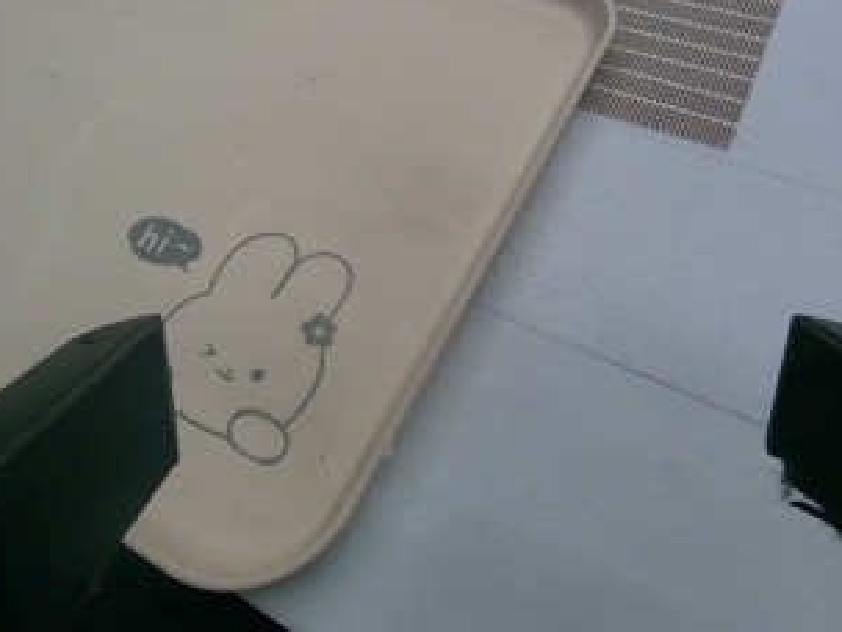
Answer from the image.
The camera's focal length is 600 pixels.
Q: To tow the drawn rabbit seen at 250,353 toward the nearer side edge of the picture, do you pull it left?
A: yes
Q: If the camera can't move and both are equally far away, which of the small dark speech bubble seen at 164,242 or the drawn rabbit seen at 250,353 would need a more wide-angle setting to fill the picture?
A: the drawn rabbit
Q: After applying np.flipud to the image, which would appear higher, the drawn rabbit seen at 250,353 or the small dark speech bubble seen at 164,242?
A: the drawn rabbit
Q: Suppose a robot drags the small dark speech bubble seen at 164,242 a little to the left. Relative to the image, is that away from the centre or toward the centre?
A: away from the centre
